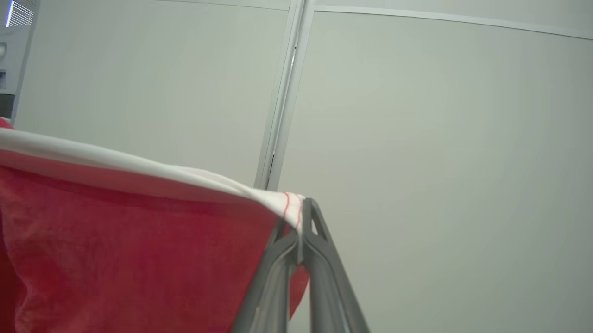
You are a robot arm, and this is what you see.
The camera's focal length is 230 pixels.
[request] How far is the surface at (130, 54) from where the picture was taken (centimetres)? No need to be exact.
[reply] 71 cm
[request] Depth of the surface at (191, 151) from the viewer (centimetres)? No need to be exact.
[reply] 71 cm
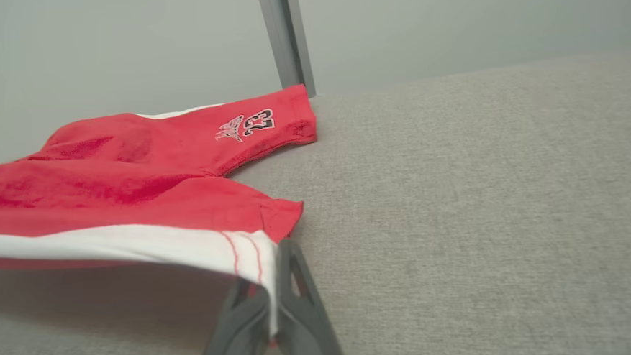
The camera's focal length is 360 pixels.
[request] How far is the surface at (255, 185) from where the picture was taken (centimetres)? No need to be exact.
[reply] 27 cm
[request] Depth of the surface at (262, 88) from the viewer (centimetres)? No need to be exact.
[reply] 76 cm
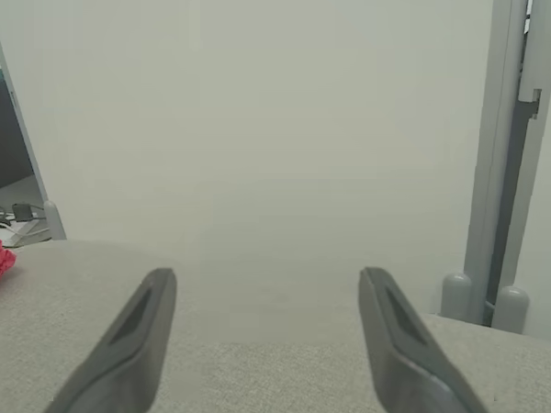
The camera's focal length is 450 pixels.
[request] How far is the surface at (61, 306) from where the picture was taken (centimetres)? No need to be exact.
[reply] 42 cm
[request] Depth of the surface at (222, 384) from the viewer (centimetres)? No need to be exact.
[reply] 30 cm
